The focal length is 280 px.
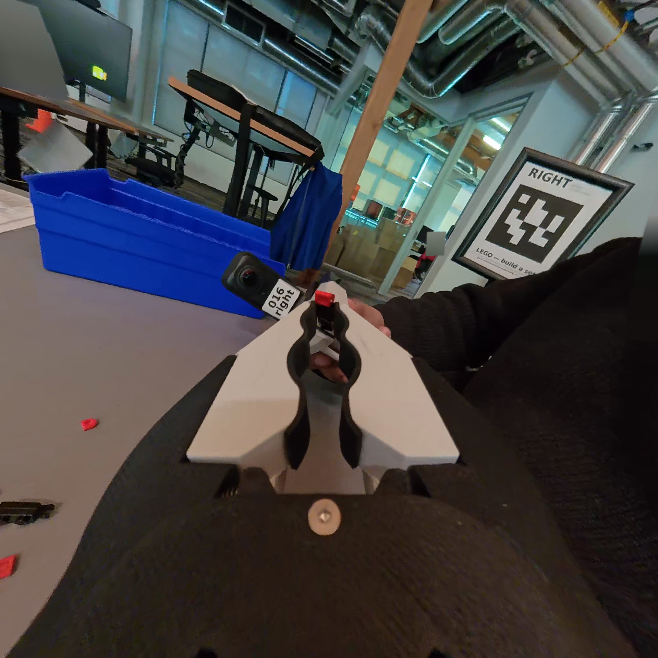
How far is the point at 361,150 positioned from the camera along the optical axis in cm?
252.4

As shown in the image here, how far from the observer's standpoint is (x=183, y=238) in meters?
0.34

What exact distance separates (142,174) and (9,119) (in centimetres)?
115.9

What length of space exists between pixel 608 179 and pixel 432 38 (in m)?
3.49

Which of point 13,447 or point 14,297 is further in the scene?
point 14,297

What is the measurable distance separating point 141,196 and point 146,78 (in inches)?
265.37

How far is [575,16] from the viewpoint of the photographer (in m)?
1.74

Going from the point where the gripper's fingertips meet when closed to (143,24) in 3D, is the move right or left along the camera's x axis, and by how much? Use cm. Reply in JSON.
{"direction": "left", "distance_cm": 301.5}

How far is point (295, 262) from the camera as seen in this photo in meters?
2.02

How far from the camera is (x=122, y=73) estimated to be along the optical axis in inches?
162.90

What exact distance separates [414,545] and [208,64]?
7.23 metres

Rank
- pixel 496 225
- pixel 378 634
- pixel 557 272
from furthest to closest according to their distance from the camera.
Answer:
pixel 496 225 → pixel 557 272 → pixel 378 634

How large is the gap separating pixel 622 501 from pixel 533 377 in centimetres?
11.3

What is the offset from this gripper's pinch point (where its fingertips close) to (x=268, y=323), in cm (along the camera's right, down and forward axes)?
(-9.8, 0.5, 29.3)

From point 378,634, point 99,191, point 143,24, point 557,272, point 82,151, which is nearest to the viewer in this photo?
point 378,634

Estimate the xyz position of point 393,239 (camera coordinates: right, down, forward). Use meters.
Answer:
(1.041, -1.430, 4.423)

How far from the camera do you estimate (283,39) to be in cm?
447.8

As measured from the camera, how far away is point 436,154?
15.613ft

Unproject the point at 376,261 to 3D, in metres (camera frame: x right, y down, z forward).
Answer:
(0.777, -1.116, 4.551)

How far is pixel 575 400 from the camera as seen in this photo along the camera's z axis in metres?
0.23

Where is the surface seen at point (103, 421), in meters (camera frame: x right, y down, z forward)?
(-0.169, 0.069, 0.207)

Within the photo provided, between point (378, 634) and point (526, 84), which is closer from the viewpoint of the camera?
point (378, 634)

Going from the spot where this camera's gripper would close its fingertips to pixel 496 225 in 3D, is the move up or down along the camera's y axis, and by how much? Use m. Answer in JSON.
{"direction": "up", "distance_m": 0.268}

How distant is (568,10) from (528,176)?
2.15 m

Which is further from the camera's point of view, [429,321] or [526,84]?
[526,84]

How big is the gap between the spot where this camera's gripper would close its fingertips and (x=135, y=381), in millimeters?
207

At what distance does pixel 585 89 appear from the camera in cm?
218.9
